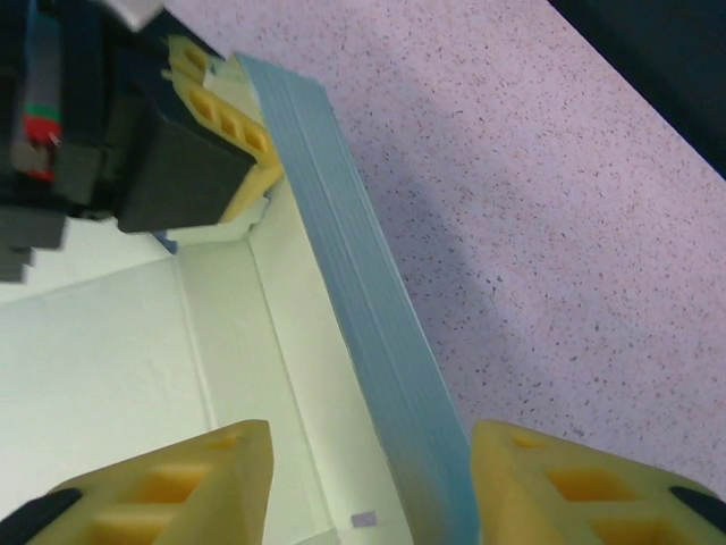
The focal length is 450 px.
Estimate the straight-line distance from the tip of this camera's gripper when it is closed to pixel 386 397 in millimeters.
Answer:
26

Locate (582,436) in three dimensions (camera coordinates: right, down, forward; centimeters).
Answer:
(13.8, 10.1, 27.9)

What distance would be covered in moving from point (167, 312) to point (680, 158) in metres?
0.434

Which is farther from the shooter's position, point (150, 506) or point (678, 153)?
point (678, 153)

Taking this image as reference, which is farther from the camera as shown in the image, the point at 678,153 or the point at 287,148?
the point at 678,153

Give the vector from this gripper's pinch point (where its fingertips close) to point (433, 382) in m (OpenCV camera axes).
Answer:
(0.018, -0.005, 0.033)

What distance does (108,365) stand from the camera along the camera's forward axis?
0.231 m

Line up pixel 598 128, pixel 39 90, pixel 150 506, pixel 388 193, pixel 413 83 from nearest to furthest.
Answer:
1. pixel 150 506
2. pixel 39 90
3. pixel 388 193
4. pixel 413 83
5. pixel 598 128

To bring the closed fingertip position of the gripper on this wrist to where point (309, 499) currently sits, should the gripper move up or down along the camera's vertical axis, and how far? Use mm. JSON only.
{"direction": "down", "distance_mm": 80}

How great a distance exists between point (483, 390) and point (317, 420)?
11.0 centimetres

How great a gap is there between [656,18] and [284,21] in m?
0.322

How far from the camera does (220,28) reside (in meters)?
0.324

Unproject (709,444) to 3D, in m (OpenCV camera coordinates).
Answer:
(0.234, 0.113, 0.298)

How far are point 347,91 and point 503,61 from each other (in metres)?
0.148

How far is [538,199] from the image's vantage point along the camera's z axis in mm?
337

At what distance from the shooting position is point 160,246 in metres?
0.255

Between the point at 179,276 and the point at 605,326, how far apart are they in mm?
284

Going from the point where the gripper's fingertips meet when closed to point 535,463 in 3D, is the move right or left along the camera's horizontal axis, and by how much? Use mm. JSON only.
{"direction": "right", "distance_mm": 26}

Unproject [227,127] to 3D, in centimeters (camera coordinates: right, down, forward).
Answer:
(-4.8, -5.2, 15.4)

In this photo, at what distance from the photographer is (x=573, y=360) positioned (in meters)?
0.296

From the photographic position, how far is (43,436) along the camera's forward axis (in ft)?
0.704

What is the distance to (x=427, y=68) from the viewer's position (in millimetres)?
356

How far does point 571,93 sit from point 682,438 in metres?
0.286

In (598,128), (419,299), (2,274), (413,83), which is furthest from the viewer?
(598,128)

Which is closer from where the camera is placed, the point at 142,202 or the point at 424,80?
the point at 142,202

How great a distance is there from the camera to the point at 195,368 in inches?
9.43

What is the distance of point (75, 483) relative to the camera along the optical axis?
67 millimetres
